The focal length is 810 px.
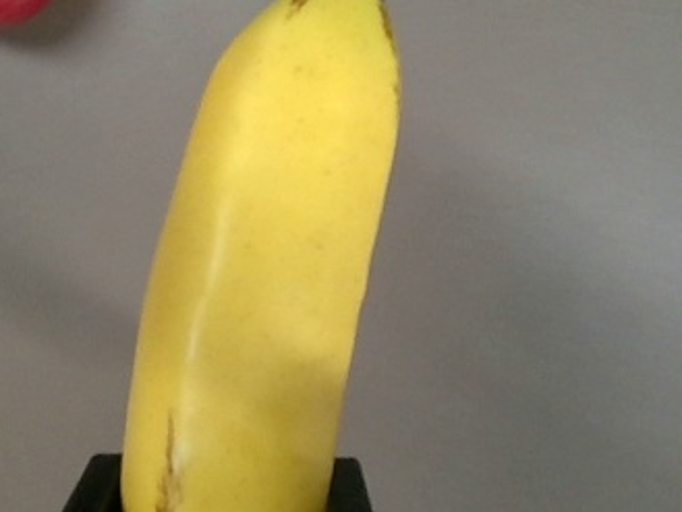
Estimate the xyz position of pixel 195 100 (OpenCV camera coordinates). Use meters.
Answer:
(-0.066, -0.071, 0.360)

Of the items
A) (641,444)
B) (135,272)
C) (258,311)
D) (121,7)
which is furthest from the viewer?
(641,444)

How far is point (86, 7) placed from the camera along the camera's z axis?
1.141 feet

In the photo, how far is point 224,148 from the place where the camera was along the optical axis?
0.427 ft

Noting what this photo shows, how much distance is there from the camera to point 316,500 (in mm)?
136

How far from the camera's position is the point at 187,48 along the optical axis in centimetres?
35.5

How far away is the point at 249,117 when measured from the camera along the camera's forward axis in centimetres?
13.0

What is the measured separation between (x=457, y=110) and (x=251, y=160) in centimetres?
25.2

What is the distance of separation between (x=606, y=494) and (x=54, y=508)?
277 mm

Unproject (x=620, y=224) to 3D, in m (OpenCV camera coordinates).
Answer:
(0.129, -0.015, 0.383)

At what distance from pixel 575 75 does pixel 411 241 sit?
0.342 ft

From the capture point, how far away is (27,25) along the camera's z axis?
34.8 centimetres

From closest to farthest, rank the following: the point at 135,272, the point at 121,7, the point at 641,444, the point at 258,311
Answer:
1. the point at 258,311
2. the point at 121,7
3. the point at 135,272
4. the point at 641,444

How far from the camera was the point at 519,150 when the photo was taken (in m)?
0.373

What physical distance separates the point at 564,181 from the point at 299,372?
27.3cm

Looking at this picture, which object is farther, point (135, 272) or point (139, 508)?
point (135, 272)

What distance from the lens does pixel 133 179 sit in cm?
36.6

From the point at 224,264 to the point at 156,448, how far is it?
0.032 metres

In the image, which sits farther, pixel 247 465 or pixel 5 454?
pixel 5 454

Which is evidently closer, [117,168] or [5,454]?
[117,168]

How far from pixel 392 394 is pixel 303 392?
26.9 centimetres

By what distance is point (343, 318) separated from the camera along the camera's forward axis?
0.445 feet

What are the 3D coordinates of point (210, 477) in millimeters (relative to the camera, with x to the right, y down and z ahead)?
(-21, 36, 129)
